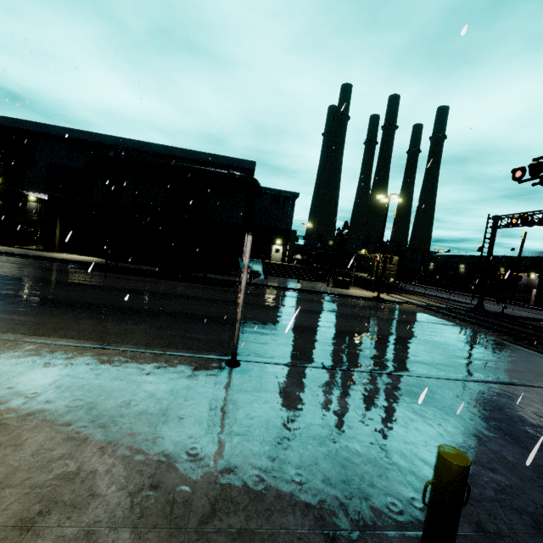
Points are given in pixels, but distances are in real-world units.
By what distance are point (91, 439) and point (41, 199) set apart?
3961 cm

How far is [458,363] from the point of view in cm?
915

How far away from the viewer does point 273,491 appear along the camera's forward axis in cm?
291

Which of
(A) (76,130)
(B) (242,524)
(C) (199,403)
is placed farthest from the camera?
(A) (76,130)

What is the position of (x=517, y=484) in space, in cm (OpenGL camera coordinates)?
(318, -276, -351)

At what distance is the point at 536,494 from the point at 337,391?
2.86 m

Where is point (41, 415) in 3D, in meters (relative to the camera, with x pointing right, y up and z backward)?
(-3.02, -1.89, -3.57)

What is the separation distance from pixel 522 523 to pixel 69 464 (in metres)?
4.92

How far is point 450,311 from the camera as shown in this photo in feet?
70.9

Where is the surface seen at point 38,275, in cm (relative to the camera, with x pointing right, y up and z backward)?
(-1220, -20, -1423)

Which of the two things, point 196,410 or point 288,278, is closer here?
point 196,410

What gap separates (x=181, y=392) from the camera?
15.0 feet

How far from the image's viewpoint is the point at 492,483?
348 centimetres

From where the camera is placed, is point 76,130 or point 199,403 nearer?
point 199,403

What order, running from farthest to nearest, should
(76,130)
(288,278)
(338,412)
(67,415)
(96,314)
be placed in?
(288,278) → (76,130) → (96,314) → (338,412) → (67,415)

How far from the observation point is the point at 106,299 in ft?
36.4

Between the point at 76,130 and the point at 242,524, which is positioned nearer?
the point at 242,524

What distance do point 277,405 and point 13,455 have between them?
3.35 m

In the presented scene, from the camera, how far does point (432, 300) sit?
90.7ft

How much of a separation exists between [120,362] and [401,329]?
12.3 metres

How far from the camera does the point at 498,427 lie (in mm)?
4879

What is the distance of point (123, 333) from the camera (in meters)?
7.61

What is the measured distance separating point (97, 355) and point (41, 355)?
92 cm
